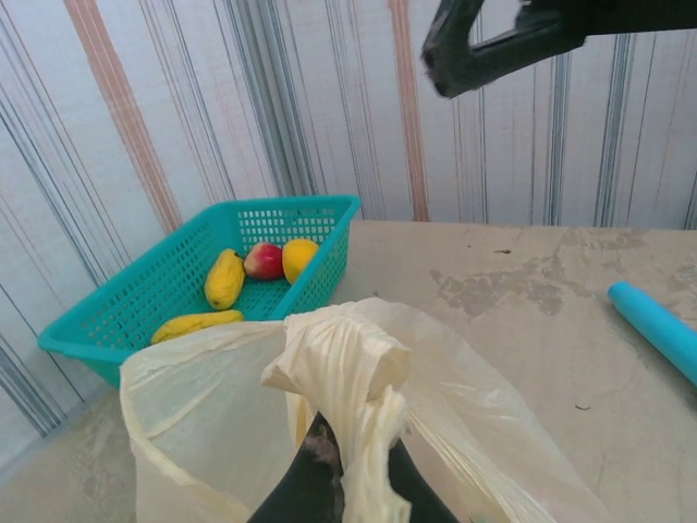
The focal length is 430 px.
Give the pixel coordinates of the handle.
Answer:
[354, 376]

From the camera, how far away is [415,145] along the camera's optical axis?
737mm

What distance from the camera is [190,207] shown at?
65.8cm

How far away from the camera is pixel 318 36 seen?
71.0cm

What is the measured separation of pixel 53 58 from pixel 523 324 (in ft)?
1.98

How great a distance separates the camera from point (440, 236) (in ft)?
2.23

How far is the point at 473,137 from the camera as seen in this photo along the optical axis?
0.69m

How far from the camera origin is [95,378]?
1.749 feet

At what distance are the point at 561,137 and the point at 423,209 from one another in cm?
25.6

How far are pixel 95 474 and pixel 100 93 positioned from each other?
0.43m

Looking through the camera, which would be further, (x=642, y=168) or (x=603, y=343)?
(x=642, y=168)

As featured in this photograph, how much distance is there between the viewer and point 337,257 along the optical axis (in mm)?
567

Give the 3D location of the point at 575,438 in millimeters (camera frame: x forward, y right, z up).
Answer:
(344, 190, -147)

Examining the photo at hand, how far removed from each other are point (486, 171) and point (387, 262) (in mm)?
238

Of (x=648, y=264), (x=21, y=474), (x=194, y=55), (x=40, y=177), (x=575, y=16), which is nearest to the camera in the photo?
(x=575, y=16)

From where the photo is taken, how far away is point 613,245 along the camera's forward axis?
56.9cm

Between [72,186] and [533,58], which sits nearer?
[533,58]

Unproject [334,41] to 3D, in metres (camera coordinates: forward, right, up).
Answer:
(0.703, -0.015, 0.361)
